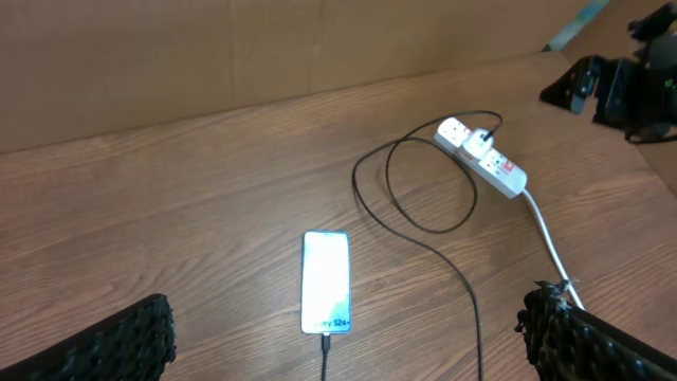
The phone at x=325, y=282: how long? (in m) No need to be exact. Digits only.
0.16
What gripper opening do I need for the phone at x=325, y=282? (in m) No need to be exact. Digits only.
0.08
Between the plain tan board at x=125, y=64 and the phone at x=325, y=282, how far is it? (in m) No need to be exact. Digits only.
0.44
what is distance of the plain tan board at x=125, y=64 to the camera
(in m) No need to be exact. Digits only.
0.49
